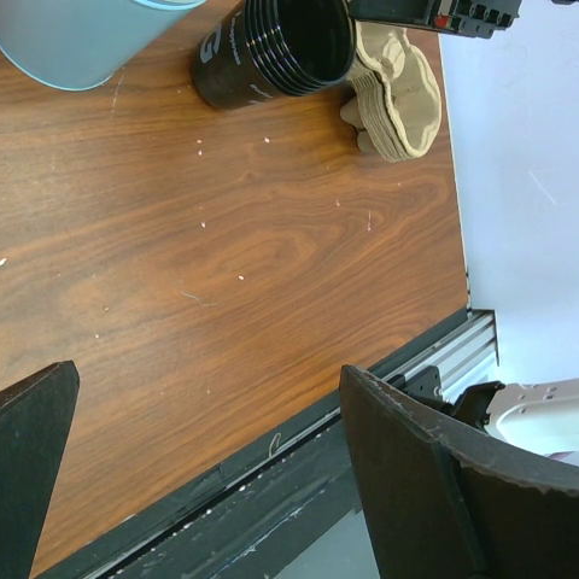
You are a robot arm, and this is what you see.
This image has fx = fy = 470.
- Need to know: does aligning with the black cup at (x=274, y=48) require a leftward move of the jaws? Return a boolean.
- false
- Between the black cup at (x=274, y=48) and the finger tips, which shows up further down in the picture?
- the finger tips
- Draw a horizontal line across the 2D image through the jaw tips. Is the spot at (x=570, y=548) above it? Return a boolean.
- false
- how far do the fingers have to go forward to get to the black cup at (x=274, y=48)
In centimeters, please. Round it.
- 26 centimetres
